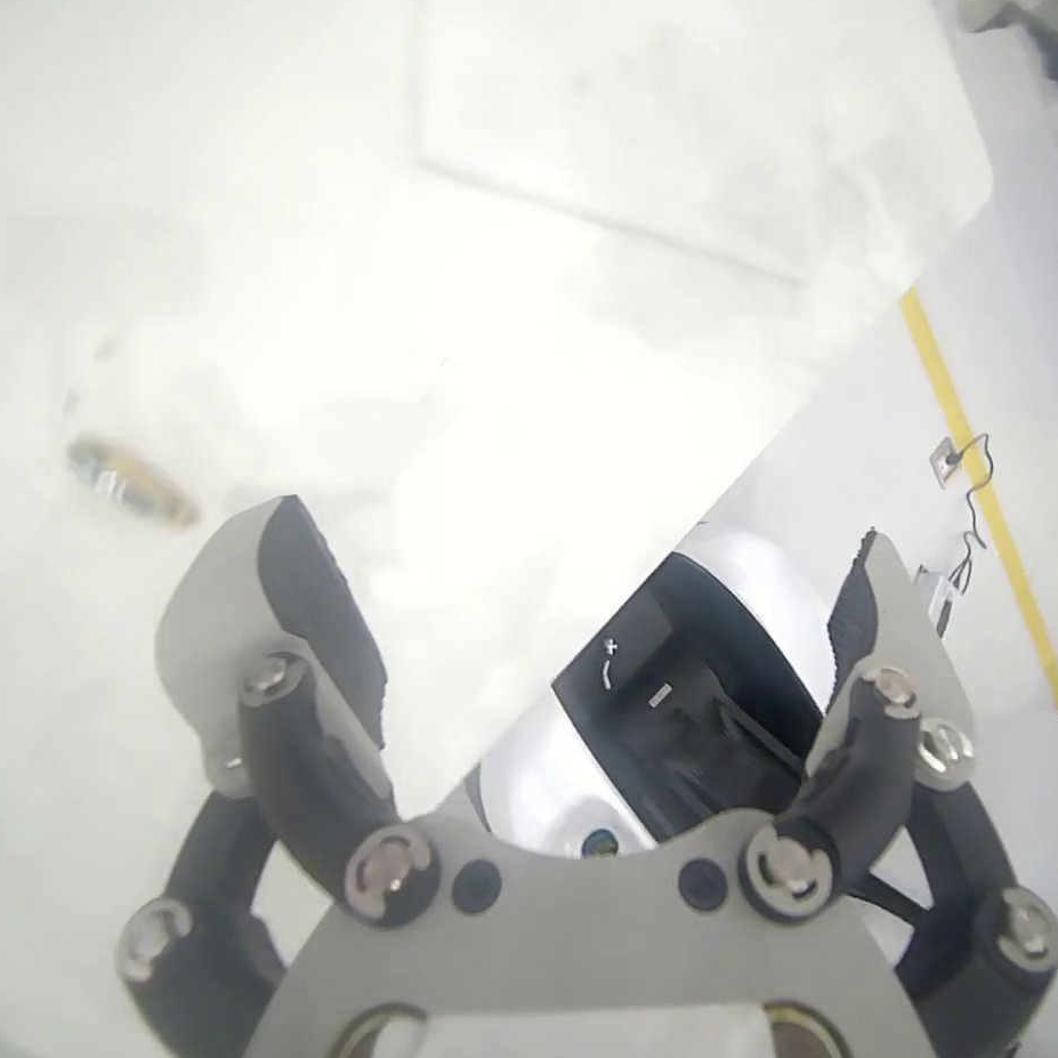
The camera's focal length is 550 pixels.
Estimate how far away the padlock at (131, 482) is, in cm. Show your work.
Physical size ≈ 5.4 cm
Endpoints: (72, 443), (193, 524)
Size in pixels = √((193 - 72)² + (524 - 443)²) = 146 px
Depth = focal length × physical size / size in pixels = 550 × 5.4 / 146 = 20.3 cm
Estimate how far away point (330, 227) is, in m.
0.250
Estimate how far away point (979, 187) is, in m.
0.573
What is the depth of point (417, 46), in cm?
26.7
